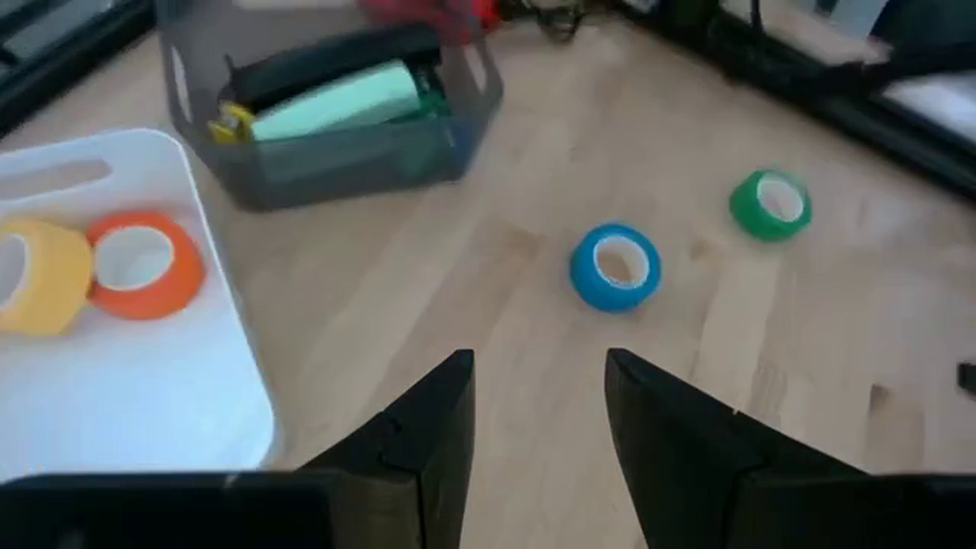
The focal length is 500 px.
**Which horizontal direction in the frame leads the orange roll at (x=142, y=264) to the blue tape roll at (x=618, y=266)?**
right

**To avoid the green stapler, does the gripper go right or left?**
right

**Tell me: right or left, which direction moves the gripper away from the yellow roll at (x=38, y=275)?**
right

**The gripper should steer clear of the green stapler. Does that mean moving down or up in the image?**
down

